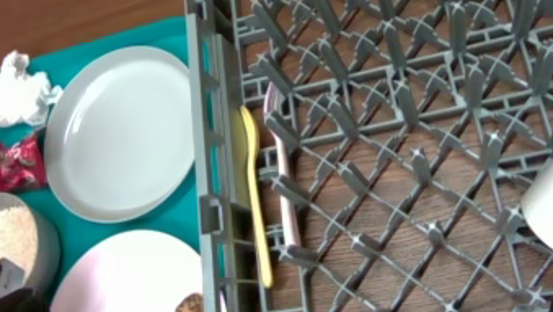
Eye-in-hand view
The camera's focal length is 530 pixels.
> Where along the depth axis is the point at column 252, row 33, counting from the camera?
About 20.4 inches
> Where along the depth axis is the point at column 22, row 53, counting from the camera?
About 25.6 inches
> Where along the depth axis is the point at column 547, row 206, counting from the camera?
About 13.4 inches
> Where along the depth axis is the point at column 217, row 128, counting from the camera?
About 17.9 inches
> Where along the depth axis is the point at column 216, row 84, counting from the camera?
About 18.3 inches
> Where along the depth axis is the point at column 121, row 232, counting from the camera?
About 20.1 inches
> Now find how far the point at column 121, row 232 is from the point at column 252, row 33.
About 9.0 inches
